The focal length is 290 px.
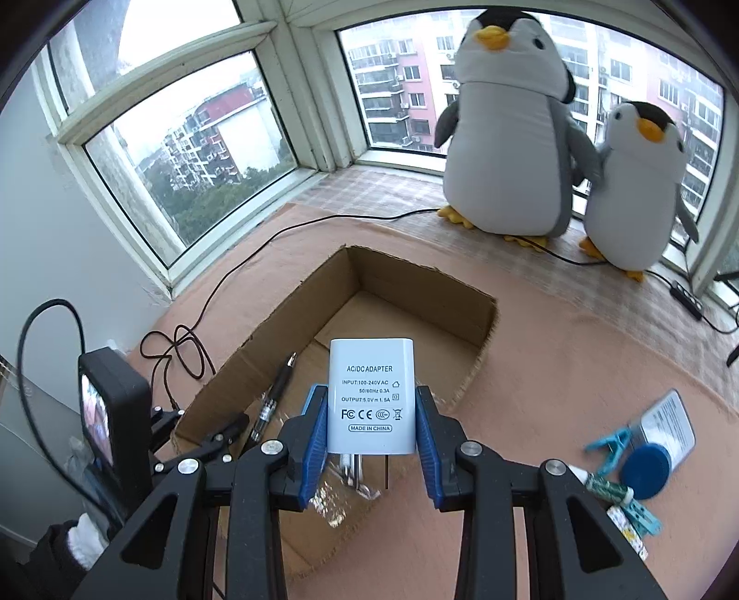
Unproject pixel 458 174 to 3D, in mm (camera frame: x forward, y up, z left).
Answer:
(307, 179, -107)

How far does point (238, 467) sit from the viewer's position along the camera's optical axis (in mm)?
64

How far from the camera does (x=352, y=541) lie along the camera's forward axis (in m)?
0.176

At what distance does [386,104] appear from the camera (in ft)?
1.414

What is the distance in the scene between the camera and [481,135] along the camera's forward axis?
0.250 meters

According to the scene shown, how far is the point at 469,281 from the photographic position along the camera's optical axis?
0.302 metres

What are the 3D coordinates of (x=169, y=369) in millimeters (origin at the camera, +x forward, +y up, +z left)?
(326, -70, 286)

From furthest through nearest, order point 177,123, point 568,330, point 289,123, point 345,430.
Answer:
point 289,123 → point 177,123 → point 568,330 → point 345,430

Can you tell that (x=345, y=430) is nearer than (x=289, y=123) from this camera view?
Yes

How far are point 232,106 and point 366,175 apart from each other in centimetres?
31.4

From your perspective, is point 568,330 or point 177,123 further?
point 177,123

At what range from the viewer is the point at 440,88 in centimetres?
34.4

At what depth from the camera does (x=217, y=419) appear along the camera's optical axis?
235 mm

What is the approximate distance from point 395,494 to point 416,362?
0.118 meters

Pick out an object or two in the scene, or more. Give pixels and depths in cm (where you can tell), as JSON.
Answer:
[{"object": "white adapter", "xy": [370, 395], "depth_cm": 10.0}, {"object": "blue lid", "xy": [647, 470]}]

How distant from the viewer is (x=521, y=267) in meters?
0.300

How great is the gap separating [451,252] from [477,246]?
36mm

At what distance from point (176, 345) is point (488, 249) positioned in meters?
0.440
